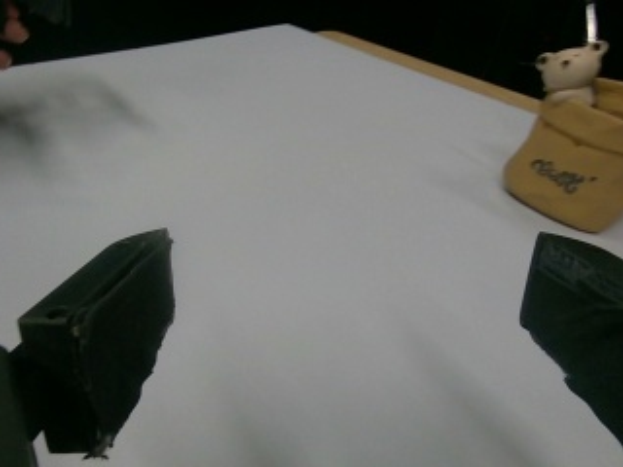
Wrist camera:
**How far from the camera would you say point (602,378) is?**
Approximately 7.2 centimeters.

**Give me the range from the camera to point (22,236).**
Close to 25.8 centimeters.

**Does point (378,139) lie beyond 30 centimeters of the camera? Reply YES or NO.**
YES

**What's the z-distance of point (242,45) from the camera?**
That's 58.0 centimeters.

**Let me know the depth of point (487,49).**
The depth is 147.3 centimeters.

